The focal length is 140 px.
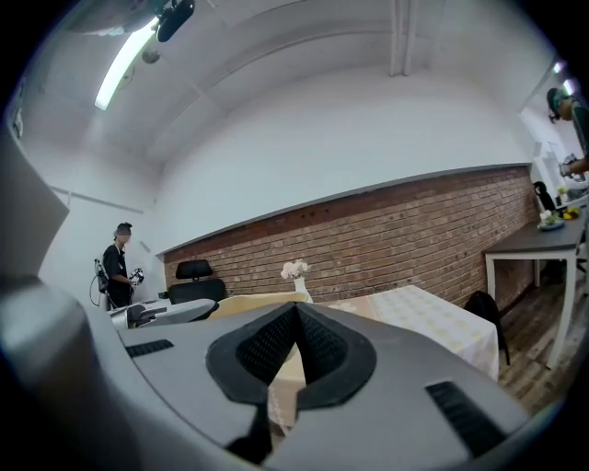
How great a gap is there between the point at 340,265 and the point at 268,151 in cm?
115.8

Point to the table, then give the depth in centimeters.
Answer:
(415, 308), 41.5 centimeters

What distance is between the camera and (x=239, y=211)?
1161 millimetres

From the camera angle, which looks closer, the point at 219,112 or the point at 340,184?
the point at 340,184

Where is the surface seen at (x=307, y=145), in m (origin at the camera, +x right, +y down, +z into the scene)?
(0.102, -0.725, 1.041)

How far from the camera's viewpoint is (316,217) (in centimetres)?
108.7

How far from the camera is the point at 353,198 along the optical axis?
3.321 ft

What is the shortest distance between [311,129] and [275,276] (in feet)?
4.316

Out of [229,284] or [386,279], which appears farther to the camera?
[229,284]

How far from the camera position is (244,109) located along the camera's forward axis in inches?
55.67

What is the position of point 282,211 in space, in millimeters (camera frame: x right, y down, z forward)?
(-104, -173, 1072)

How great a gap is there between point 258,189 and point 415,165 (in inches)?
48.96

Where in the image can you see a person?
(117, 267)

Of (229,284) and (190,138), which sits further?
(190,138)

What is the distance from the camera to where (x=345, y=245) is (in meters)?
0.988

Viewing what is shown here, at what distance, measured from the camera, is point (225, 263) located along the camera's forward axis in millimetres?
1318

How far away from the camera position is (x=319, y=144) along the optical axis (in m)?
1.010

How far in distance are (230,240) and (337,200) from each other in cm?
107.4

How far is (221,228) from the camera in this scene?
1.209 metres
